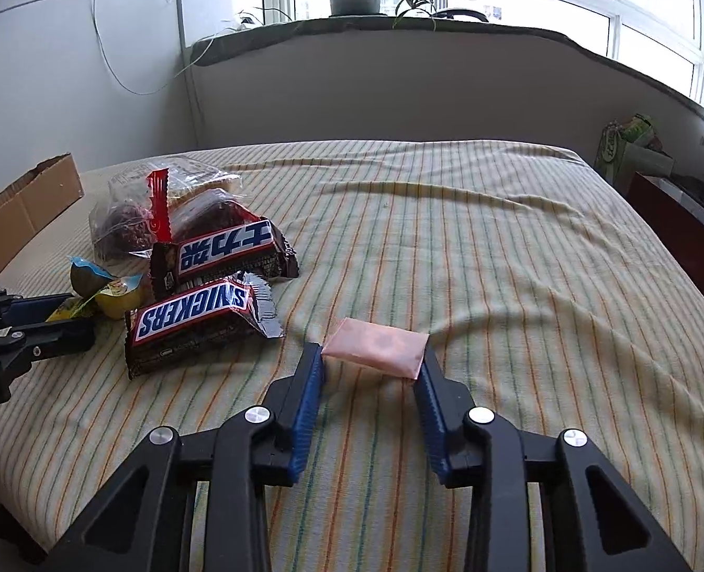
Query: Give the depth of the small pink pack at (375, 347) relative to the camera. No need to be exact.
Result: 11 cm
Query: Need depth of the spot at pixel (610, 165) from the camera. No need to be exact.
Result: 55 cm
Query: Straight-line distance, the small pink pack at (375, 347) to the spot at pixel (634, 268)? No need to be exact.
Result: 18 cm
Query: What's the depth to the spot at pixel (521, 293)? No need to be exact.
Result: 15 cm
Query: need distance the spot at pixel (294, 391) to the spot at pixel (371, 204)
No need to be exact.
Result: 16 cm
